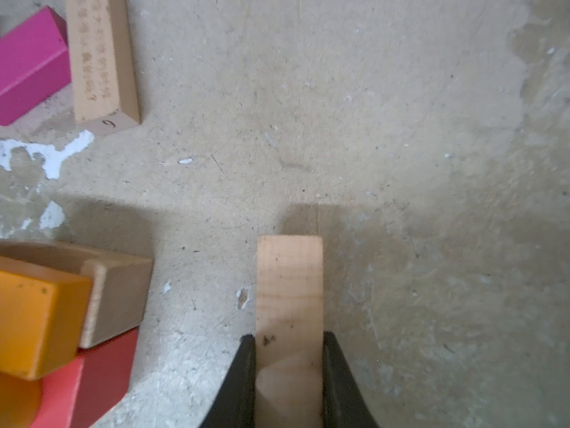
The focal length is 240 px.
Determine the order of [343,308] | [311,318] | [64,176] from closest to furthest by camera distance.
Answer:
[311,318] < [343,308] < [64,176]

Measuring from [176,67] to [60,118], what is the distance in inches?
2.84

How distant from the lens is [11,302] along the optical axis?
2.95 inches

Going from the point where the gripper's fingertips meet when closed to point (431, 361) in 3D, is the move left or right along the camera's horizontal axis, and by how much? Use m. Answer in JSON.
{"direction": "right", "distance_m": 0.064}

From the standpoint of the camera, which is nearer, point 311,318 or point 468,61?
point 311,318

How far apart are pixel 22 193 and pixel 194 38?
0.12 metres

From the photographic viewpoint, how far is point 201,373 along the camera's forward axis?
0.364ft

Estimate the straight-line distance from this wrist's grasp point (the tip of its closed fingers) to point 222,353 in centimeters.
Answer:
3.4

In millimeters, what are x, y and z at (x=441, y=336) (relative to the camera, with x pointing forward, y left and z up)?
(103, -67, -49)

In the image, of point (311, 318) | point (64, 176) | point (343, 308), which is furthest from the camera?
point (64, 176)

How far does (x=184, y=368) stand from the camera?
112 mm

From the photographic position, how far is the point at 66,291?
0.08m

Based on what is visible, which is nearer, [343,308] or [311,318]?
[311,318]

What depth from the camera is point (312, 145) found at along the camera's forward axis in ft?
0.39

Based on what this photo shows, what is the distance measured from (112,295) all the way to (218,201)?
0.06m

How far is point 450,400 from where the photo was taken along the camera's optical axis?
0.10 metres

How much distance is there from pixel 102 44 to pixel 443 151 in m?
0.17

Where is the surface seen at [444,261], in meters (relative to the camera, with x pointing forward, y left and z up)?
(0.106, -0.070, -0.020)

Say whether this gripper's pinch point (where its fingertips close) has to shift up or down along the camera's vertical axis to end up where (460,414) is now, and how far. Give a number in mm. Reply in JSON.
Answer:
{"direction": "down", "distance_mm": 27}

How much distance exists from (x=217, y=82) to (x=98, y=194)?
0.274 ft

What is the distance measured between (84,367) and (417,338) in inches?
5.15

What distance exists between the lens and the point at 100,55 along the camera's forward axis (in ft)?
0.39

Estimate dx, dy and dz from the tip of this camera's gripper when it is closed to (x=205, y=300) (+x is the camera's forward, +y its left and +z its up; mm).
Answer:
(20, 36, 11)

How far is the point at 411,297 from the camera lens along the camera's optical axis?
10.6 centimetres

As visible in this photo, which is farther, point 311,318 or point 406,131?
point 406,131

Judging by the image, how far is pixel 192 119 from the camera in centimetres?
12.6

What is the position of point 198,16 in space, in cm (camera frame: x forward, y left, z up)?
(13.2, 4.8, 10.2)
